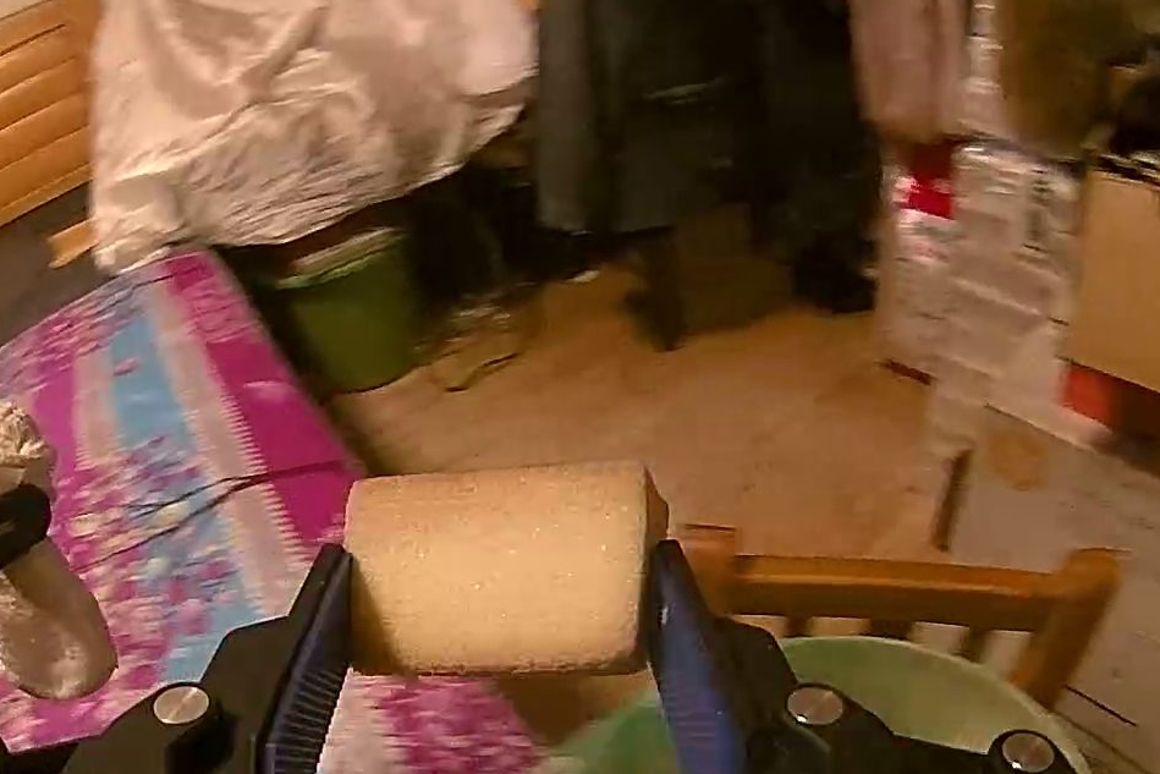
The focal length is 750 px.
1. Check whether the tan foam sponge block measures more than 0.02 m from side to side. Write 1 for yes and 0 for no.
1
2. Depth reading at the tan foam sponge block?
0.119 m
